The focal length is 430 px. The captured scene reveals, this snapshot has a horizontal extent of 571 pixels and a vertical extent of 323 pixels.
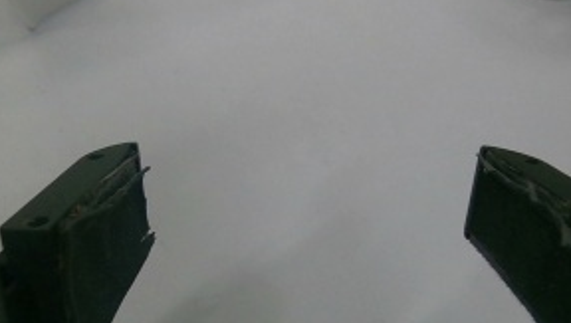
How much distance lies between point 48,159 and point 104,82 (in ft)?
0.15

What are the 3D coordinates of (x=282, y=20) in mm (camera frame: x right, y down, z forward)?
(-2, -74, 230)

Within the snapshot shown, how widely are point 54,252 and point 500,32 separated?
0.839 feet

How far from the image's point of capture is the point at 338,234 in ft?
0.51

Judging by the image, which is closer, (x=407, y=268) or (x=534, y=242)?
(x=534, y=242)

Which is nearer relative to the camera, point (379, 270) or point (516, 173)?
point (516, 173)

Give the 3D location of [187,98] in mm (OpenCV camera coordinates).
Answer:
(-43, -27, 187)

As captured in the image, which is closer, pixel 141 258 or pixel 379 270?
pixel 141 258

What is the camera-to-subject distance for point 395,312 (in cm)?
14.0

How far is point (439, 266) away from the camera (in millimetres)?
153

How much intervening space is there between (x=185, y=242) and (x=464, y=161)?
0.12 meters

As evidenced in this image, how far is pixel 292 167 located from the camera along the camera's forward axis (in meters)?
0.17

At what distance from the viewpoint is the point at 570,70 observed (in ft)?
0.77

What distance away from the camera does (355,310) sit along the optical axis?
139mm

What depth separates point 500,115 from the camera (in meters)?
0.21

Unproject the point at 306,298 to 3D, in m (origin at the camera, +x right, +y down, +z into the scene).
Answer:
(0.007, 0.045, 0.139)

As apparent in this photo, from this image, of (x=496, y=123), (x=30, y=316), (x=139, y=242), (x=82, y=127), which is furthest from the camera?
(x=496, y=123)

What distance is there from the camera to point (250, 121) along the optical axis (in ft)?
0.60

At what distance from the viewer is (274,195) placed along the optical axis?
0.16 meters

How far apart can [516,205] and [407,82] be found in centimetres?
13.5

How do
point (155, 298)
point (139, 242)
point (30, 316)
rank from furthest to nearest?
1. point (155, 298)
2. point (139, 242)
3. point (30, 316)

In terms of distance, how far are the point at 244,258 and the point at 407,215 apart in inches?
2.54

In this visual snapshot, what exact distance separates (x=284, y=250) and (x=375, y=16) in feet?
0.51
